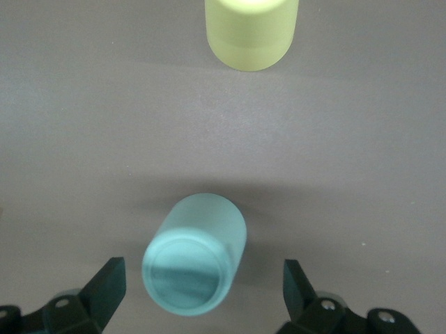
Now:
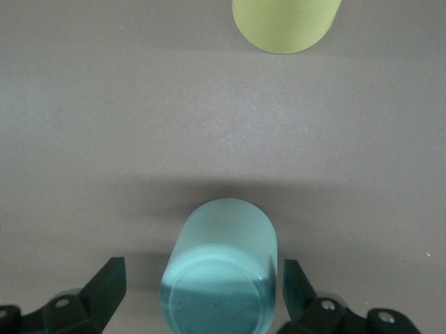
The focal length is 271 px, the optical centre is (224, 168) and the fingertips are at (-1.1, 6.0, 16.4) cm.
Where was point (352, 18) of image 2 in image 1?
[306, 44]
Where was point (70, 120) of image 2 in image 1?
[65, 120]
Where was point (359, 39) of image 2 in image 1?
[311, 61]
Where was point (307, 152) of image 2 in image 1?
[265, 154]
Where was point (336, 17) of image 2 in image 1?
[293, 42]
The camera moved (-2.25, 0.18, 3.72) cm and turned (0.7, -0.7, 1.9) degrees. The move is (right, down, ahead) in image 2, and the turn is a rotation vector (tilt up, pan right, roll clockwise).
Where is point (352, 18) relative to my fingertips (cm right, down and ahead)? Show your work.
In image 1: (306, 44)
Lens distortion: small
With the camera's turn undone = (306, 44) rotated by (-0.7, 0.7, -1.9) degrees = (305, 45)
Parallax in x = 305 − 352 = -47 px
Pixels from centre = 305 − 224 = 81 px
Depth = (focal length × move right − pixels from centre × move ahead) ÷ parallax = (271 × (-2.25) − 81 × 3.72) ÷ (-47) = (-609.75 − 301.32) ÷ (-47) = -911.07 ÷ (-47) = 19.4 cm
Right of the camera ≈ 9.3 cm
Down from the camera ≈ -10.9 cm
Offset = (right, down, depth) − fingertips = (9.3, -10.9, 19.4) − (-1.1, 6.0, 16.4) = (10.4, -16.9, 3.0) cm
Is that point where the fingertips would close? no
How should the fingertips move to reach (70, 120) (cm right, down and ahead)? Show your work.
In image 1: (65, 120)
Lens distortion: small
With the camera's turn undone = (65, 120) rotated by (-0.7, 0.7, -1.9) degrees = (68, 129)
Parallax in y = 129 − 120 = 9 px, too small to triangulate
Estimated depth ≈ 21.1 cm
Right of the camera ≈ -12.2 cm
Down from the camera ≈ -3.8 cm
Offset = (right, down, depth) − fingertips = (-12.2, -3.8, 21.1) − (-1.1, 6.0, 16.4) = (-11.1, -9.8, 4.7) cm
Is that point where the fingertips would close? no
